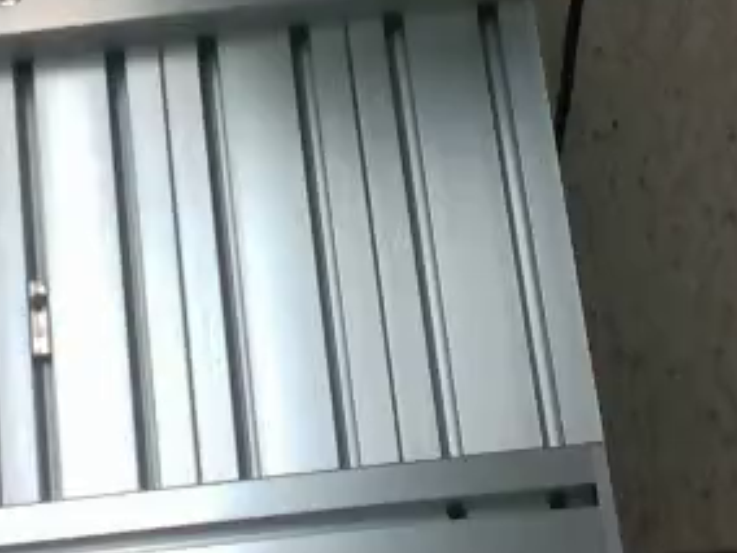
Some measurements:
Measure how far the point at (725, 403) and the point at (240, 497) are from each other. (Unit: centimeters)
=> 85.3 centimetres.
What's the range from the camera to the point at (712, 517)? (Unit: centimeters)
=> 123.8 centimetres.
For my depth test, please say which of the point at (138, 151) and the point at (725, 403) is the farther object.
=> The point at (725, 403).
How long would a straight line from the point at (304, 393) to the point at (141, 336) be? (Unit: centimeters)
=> 5.4 centimetres.
